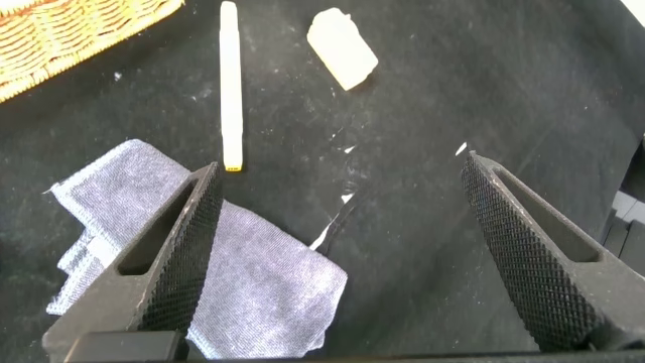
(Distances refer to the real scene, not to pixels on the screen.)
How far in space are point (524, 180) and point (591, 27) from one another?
32.6 centimetres

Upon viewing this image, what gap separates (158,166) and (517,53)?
17.43 inches

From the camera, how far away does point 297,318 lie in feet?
0.700

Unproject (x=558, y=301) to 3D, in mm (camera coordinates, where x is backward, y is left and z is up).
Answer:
(-74, -56, -28)

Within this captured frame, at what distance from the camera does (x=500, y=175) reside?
103 millimetres

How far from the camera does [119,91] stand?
0.804 feet

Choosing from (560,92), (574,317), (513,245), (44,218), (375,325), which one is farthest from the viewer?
(560,92)

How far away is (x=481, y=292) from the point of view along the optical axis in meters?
0.297

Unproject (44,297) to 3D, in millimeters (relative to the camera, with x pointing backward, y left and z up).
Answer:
(-196, 165, -72)

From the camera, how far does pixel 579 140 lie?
0.407 m

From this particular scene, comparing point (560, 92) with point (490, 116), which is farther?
point (560, 92)

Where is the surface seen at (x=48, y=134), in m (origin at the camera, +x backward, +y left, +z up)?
(-0.222, 0.184, 0.031)

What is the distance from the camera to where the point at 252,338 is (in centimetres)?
20.4

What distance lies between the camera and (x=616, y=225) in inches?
17.82

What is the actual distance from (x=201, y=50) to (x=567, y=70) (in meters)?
0.474

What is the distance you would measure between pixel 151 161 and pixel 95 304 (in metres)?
0.166

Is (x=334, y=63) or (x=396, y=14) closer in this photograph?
(x=334, y=63)

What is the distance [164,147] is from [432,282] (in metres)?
0.248

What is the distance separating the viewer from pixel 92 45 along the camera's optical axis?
0.239 metres

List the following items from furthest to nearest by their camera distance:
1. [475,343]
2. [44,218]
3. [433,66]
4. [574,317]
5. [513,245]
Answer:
[433,66]
[475,343]
[44,218]
[513,245]
[574,317]

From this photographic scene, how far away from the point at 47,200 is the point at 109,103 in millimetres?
79

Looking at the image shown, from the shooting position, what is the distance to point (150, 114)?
24.8 centimetres

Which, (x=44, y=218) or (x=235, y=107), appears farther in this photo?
(x=235, y=107)
